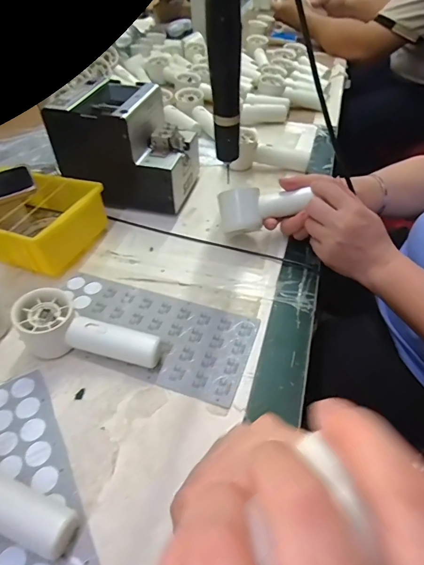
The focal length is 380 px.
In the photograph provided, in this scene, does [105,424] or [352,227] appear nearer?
[105,424]

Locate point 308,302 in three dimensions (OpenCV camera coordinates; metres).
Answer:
(0.114, 0.024, 0.448)

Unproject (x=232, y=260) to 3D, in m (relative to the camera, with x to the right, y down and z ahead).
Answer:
(0.028, -0.030, 0.501)

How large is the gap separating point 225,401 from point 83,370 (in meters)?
0.150

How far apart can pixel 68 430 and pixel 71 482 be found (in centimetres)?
4.6

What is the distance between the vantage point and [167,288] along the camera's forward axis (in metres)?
0.469

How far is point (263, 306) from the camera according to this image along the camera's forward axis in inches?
17.56

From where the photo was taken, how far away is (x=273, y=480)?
9.2cm

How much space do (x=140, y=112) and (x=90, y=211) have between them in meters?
0.151

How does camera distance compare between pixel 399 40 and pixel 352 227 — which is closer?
pixel 352 227

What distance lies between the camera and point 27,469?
0.327 m

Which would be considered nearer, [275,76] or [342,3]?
[275,76]

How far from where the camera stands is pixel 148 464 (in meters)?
0.328

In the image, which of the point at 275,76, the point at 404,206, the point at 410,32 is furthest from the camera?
the point at 410,32

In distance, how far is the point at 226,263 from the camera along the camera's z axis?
1.633 feet

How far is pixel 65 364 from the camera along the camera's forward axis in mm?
396

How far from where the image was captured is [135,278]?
0.481 m

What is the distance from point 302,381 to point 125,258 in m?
0.280

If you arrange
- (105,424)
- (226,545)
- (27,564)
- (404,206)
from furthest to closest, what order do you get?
(404,206) → (105,424) → (27,564) → (226,545)

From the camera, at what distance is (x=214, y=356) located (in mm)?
400

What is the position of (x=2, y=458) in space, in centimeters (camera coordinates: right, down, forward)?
(-18.4, 15.4, 33.2)

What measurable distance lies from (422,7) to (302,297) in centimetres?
86.7

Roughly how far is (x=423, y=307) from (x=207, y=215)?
0.314 metres
